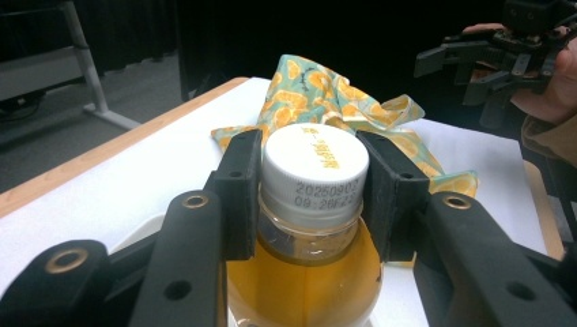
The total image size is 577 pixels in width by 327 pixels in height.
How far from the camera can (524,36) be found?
1.041 feet

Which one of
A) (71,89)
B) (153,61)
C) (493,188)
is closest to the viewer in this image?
(493,188)

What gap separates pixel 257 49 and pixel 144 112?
836 mm

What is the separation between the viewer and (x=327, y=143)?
0.097 metres

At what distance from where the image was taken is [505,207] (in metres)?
0.365

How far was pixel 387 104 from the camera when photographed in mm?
430

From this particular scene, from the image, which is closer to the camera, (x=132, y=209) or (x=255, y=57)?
(x=132, y=209)

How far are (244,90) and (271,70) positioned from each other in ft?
2.857

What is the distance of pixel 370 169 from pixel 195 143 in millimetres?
367

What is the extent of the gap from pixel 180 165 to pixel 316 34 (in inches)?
40.11

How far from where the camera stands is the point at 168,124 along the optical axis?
0.483m

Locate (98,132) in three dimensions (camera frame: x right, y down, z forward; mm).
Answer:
(-1002, -163, 1549)

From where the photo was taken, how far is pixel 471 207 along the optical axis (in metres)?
0.071

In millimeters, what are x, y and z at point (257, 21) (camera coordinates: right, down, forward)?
(-136, -632, 1306)

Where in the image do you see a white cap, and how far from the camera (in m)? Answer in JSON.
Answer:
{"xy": [315, 170], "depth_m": 0.085}

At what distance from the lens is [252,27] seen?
1336 mm

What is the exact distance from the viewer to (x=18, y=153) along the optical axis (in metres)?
1.360

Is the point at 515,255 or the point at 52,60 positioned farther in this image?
the point at 52,60
